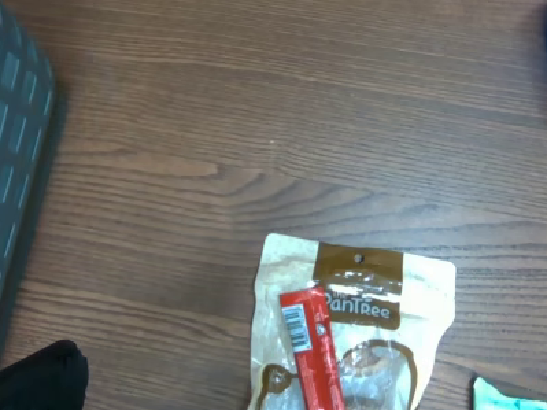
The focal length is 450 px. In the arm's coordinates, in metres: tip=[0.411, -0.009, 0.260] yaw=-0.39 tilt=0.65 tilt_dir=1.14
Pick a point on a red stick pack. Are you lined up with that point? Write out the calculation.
Red stick pack: at (305, 305)
Spot straight below the gripper: (302, 319)
Gap right in the image ≈ 0.001 m
Gap up in the image ≈ 0.010 m
Image right, in the arm's axes = (cos(yaw), sin(yaw)) = (cos(-0.39), sin(-0.39)) = (0.925, -0.380)
Image up, in the arm's axes = (-sin(yaw), cos(yaw)) = (0.380, 0.925)
Move = gap right × image right + gap up × image up = 0.001 × (0.925, -0.380) + 0.010 × (0.380, 0.925) = (0.005, 0.009) m
New position = tip + move = (0.411, -0.009) + (0.005, 0.009) = (0.416, 0.000) m
Length of the move = √(0.005² + 0.009²) = 0.010 m
Lined up (within 0.02 m)? 0.010 < 0.02, so yes
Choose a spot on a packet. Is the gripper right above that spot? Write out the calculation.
Packet: at (390, 288)
Spot straight below the gripper: (302, 319)
Gap right in the image ≈ 0.066 m
Gap up in the image ≈ 0.023 m
Image right, in the arm's axes = (cos(yaw), sin(yaw)) = (cos(-0.39), sin(-0.39)) = (0.925, -0.380)
Image up, in the arm's axes = (-sin(yaw), cos(yaw)) = (0.380, 0.925)
Move = gap right × image right + gap up × image up = 0.066 × (0.925, -0.380) + 0.023 × (0.380, 0.925) = (0.070, -0.004) m
New position = tip + move = (0.411, -0.009) + (0.070, -0.004) = (0.481, -0.013) m
Length of the move = √(0.070² + (-0.004)²) = 0.070 m
Lined up (within 0.02 m)? 0.070 ≥ 0.02, so no
